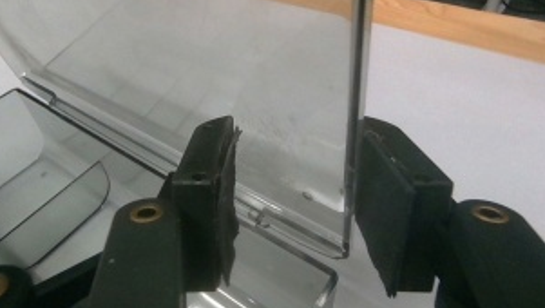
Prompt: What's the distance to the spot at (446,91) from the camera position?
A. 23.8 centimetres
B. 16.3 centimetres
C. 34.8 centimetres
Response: A. 23.8 centimetres

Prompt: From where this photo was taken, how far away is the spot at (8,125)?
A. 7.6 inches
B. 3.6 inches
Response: A. 7.6 inches

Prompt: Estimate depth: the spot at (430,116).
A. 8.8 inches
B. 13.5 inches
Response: A. 8.8 inches

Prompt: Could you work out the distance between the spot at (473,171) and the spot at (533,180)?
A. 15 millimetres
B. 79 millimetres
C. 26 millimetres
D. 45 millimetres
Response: C. 26 millimetres

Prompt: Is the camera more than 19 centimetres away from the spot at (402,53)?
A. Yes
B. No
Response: A. Yes

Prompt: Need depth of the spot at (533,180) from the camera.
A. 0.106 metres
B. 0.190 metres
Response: B. 0.190 metres

